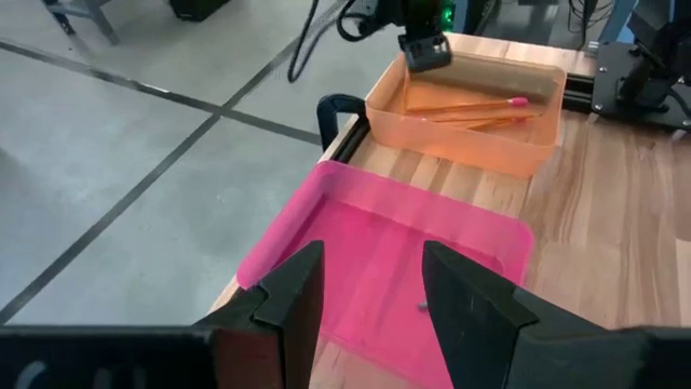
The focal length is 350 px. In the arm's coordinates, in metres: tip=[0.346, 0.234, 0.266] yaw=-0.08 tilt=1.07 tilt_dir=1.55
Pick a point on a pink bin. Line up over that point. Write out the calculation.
Pink bin: at (356, 249)
Where the gripper would land: below the image
Error right in the image ~ -0.030 m
Error up in the image ~ 0.180 m
Image right, in the arm's axes = (cos(yaw), sin(yaw)) = (cos(-0.08), sin(-0.08)) = (0.997, -0.080)
Image up, in the arm's axes = (-sin(yaw), cos(yaw)) = (0.080, 0.997)
Move = error right * image right + error up * image up = -0.030 * (0.997, -0.080) + 0.180 * (0.080, 0.997) = (-0.016, 0.182) m
Goal = tip + move = (0.346, 0.234) + (-0.016, 0.182) = (0.330, 0.416) m
Distance to move = sqrt((-0.016)**2 + 0.182**2) = 0.183 m
Already lined up (within 0.02 m)? 0.183 >= 0.02, so no
